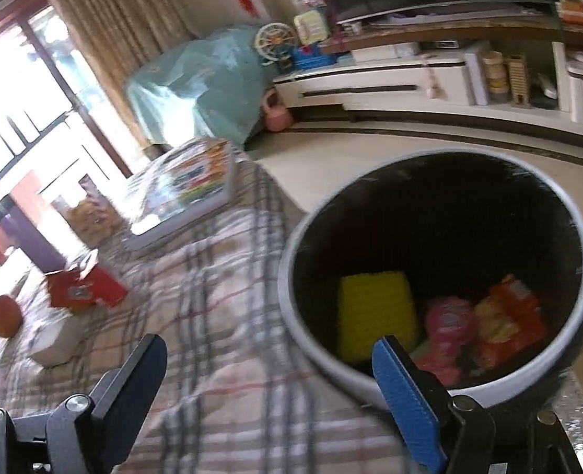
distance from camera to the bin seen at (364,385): 0.13 m
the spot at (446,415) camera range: 0.07 m
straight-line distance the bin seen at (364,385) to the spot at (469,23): 1.29 m
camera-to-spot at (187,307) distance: 0.26 m
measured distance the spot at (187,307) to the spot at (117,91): 2.53 m
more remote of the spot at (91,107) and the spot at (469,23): the spot at (91,107)
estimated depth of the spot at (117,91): 2.08 m
